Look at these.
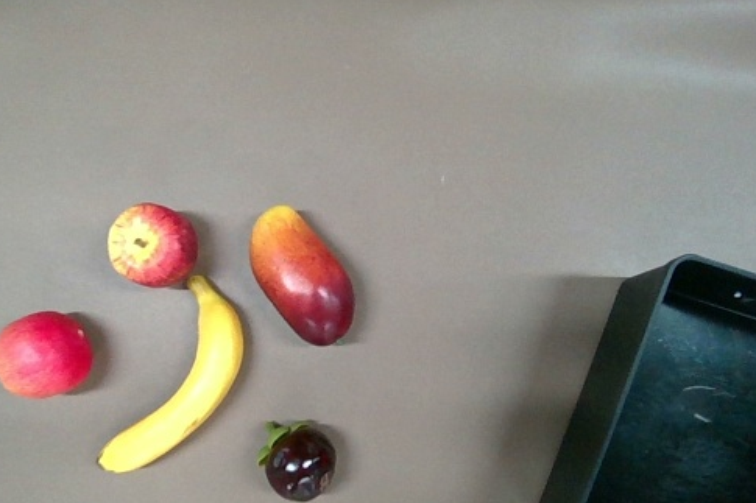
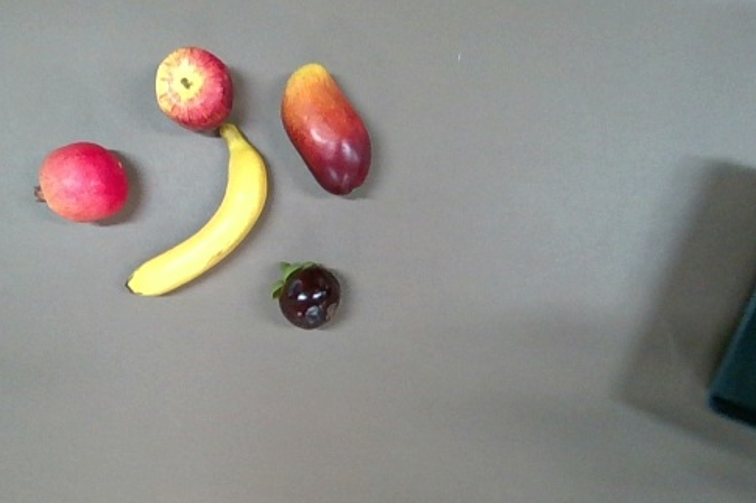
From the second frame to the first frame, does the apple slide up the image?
no
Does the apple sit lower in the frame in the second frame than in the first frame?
no
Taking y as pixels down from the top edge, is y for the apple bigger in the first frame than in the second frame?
yes
